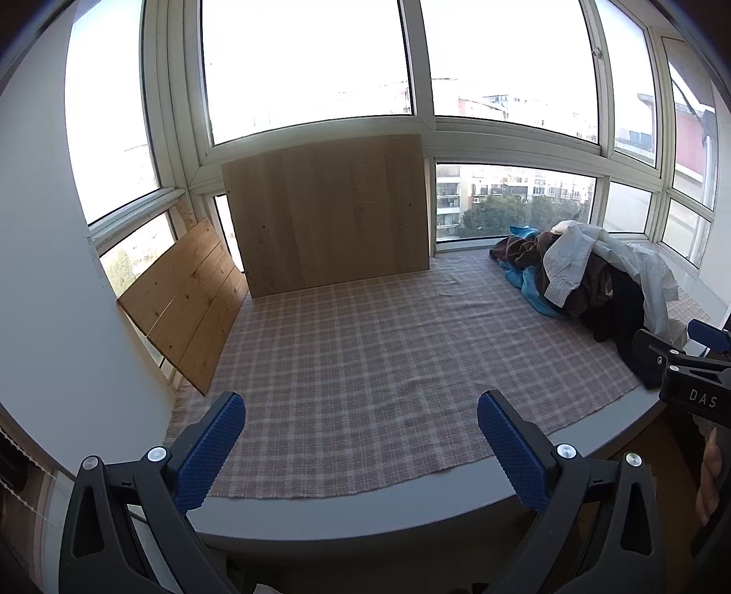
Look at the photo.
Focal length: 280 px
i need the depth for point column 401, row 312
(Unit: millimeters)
around 682mm
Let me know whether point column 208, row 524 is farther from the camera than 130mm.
yes
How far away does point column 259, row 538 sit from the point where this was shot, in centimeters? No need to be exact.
around 28cm
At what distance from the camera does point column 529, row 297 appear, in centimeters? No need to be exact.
around 65cm
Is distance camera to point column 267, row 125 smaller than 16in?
no
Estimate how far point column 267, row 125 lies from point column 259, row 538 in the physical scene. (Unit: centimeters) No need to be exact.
around 92cm
